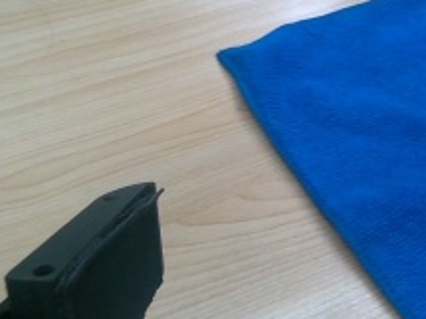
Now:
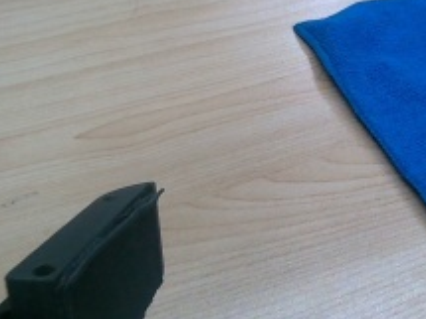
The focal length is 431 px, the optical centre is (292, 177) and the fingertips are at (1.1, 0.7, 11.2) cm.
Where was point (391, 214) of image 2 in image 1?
[307, 252]
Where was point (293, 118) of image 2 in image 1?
[210, 154]
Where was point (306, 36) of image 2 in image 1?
[228, 64]
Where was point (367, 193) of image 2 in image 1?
[283, 230]
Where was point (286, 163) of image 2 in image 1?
[200, 204]
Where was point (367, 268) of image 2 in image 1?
[280, 313]
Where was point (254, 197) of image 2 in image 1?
[165, 243]
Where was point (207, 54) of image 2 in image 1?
[124, 90]
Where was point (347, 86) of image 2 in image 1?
[267, 116]
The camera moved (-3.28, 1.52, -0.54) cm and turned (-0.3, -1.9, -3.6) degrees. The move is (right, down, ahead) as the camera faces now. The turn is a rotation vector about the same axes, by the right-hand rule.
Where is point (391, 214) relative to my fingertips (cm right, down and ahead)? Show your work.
Same point in image 1: (307, 252)
Lens distortion: small
Without the rotation = (307, 252) rotated by (0.3, 1.9, 3.6) degrees = (317, 251)
Disparity in x = 317 - 391 = -74 px
Pixels from centre = 317 - 292 = 25 px
Depth = (focal length * move right - pixels from centre * move ahead) / disparity = (431 * (-3.28) - 25 * (-0.54)) / (-74) = (-1413.68 - (-13.5)) / (-74) = -1400.18 / (-74) = 18.9 cm
Right of the camera = (x - centre x) * depth / focal length = (391 - 292) * 18.9 / 431 = 4.3 cm
Down from the camera = (y - centre y) * depth / focal length = (214 - 177) * 18.9 / 431 = 1.6 cm
Offset = (right, down, depth) - fingertips = (4.3, 1.6, 18.9) - (1.1, 0.7, 11.2) = (3.2, 0.9, 7.7) cm
Between the fingers? no
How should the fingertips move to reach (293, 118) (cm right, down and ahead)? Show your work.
Same point in image 1: (210, 154)
Lens distortion: small
Without the rotation = (210, 154) rotated by (0.3, 1.9, 3.6) degrees = (226, 147)
Disparity in x = 226 - 293 = -67 px
Pixels from centre = 226 - 292 = -66 px
Depth = (focal length * move right - pixels from centre * move ahead) / disparity = (431 * (-3.28) - (-66) * (-0.54)) / (-67) = (-1413.68 - 35.64) / (-67) = -1449.32 / (-67) = 21.6 cm
Right of the camera = (x - centre x) * depth / focal length = (293 - 292) * 21.6 / 431 = 0.1 cm
Down from the camera = (y - centre y) * depth / focal length = (118 - 177) * 21.6 / 431 = -3.0 cm
Offset = (right, down, depth) - fingertips = (0.1, -3.0, 21.6) - (1.1, 0.7, 11.2) = (-1.0, -3.7, 10.4) cm
Between the fingers? no
